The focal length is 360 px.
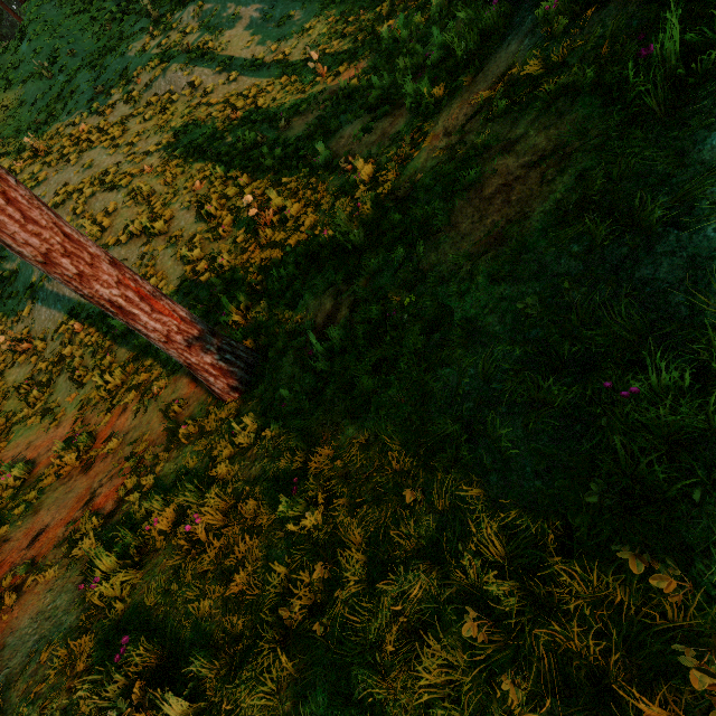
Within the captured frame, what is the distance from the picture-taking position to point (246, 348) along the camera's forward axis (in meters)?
5.42

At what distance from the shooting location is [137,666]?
3.09 m

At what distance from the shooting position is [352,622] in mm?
2303

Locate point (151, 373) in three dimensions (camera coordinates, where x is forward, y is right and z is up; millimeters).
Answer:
(7418, -4277, -313)

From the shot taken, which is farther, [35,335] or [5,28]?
[5,28]

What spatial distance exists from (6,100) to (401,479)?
97.2 feet

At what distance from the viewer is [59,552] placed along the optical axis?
4.64m

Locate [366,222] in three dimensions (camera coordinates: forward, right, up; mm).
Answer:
(5102, 120, 1937)

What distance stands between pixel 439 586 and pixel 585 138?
3225mm

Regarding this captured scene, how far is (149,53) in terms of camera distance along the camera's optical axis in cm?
1554

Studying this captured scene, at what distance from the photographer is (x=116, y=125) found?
44.0 ft

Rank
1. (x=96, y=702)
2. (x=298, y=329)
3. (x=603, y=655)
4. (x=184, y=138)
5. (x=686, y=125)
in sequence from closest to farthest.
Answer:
1. (x=603, y=655)
2. (x=686, y=125)
3. (x=96, y=702)
4. (x=298, y=329)
5. (x=184, y=138)

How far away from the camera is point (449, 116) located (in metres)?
4.66

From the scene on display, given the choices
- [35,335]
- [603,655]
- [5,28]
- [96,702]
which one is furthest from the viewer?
[5,28]

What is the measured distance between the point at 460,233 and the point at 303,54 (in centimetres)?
1404

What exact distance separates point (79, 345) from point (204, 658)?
31.3ft

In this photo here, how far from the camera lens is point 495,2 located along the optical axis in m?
4.38

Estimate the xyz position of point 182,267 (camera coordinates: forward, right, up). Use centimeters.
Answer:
(898, -439, 226)

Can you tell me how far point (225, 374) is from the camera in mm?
5105

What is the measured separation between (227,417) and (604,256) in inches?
185

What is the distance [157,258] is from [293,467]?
27.8 feet

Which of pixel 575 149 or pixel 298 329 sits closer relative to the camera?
pixel 575 149

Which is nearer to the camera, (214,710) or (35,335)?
(214,710)
